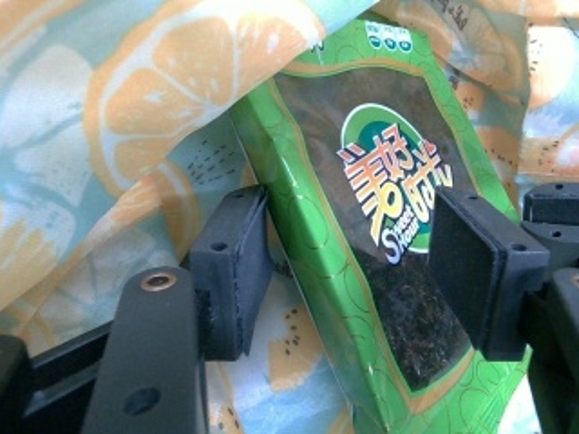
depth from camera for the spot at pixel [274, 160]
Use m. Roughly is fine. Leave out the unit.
0.10
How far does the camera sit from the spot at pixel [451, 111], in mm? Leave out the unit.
148
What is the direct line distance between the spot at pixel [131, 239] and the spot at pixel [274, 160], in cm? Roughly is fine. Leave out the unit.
4
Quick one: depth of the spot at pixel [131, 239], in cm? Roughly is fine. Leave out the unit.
10
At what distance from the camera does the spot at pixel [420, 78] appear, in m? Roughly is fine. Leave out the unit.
0.15
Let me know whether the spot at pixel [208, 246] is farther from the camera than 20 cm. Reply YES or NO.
NO
